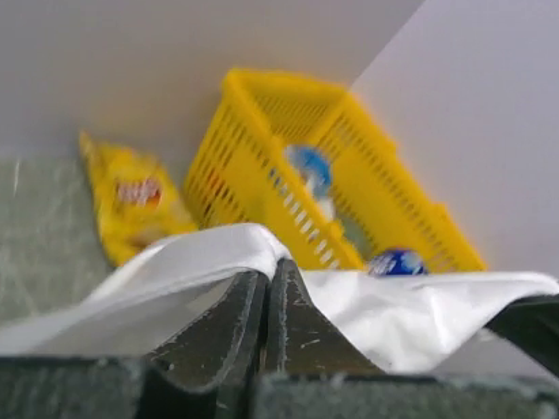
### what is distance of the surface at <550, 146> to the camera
30.3 inches

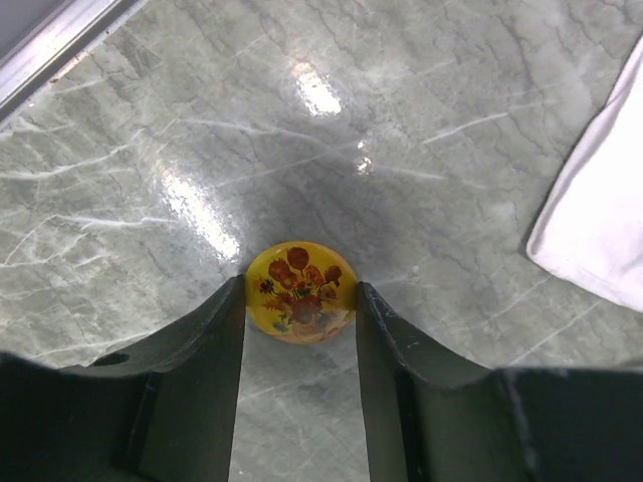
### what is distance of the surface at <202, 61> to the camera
5.3 inches

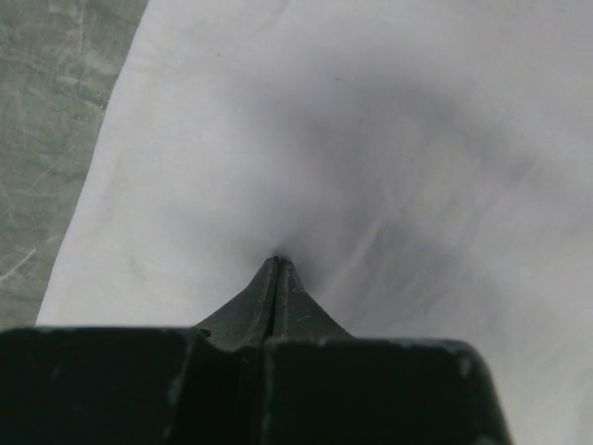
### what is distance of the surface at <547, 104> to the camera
5.1 inches

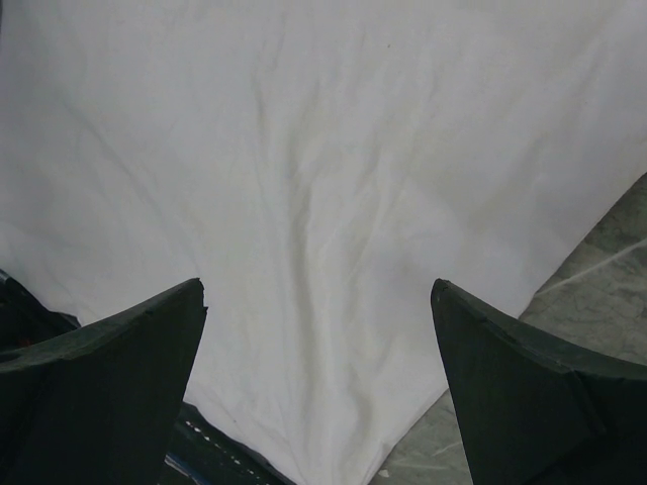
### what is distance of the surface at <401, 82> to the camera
9.1 inches

